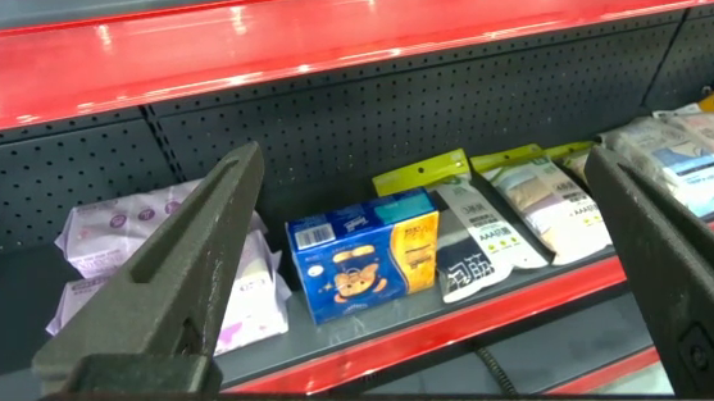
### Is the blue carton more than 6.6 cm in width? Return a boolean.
True

